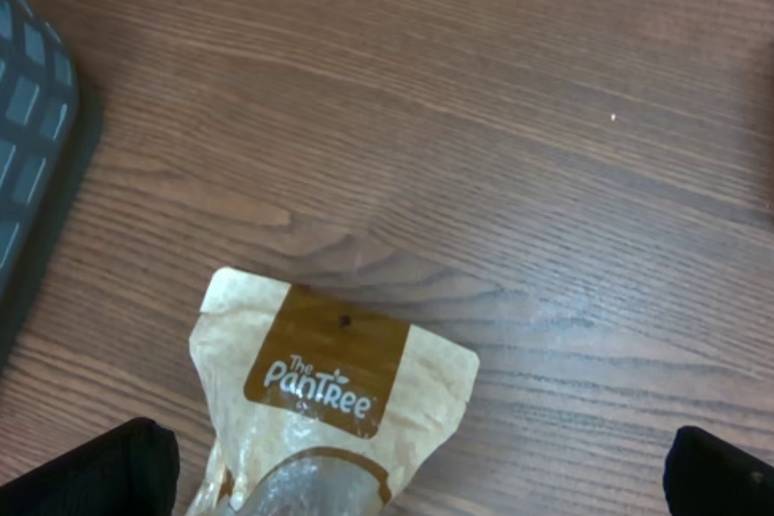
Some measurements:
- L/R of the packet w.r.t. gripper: Left.
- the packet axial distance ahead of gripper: 130 millimeters.
